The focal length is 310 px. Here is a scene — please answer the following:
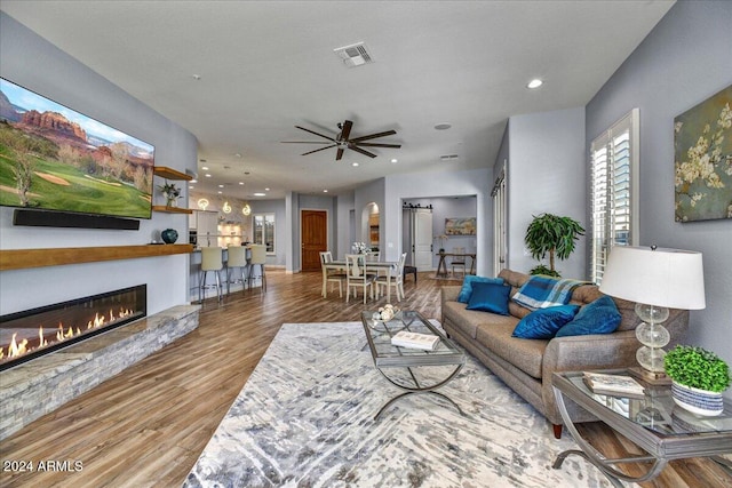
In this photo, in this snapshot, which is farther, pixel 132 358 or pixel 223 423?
pixel 132 358

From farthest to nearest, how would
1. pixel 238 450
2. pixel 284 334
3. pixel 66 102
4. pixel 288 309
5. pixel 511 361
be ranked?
pixel 288 309
pixel 284 334
pixel 66 102
pixel 511 361
pixel 238 450

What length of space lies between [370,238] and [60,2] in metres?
8.51

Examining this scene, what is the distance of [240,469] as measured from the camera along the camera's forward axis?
1700mm

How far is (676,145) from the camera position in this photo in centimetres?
223

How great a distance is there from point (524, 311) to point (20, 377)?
4.17 metres

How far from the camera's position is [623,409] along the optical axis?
4.54 ft

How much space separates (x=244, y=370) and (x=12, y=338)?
176 cm

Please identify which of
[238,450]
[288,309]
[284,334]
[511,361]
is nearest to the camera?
[238,450]

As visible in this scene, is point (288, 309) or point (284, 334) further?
point (288, 309)

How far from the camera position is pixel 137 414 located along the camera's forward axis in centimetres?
228

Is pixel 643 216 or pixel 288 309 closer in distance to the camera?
pixel 643 216

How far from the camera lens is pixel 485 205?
25.4ft

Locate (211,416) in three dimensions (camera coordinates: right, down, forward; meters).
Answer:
(-1.12, 1.24, 2.25)

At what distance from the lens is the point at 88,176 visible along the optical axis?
300 centimetres

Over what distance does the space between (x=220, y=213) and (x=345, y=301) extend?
7.56m

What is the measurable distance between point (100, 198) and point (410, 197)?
6440 mm

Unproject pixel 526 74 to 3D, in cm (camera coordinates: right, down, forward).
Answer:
(167, -176, 325)

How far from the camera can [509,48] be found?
279 centimetres

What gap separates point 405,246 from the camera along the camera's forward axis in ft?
36.7

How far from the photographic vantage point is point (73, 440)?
1.97 meters

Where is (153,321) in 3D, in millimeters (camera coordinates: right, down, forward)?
(-2520, 924, 3707)

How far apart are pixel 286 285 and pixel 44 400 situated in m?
6.42
